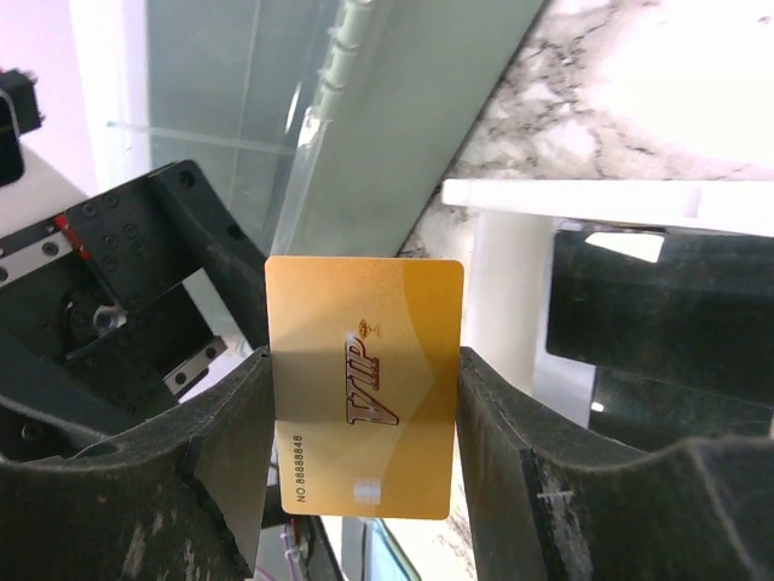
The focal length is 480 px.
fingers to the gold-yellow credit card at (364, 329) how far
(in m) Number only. 0.021
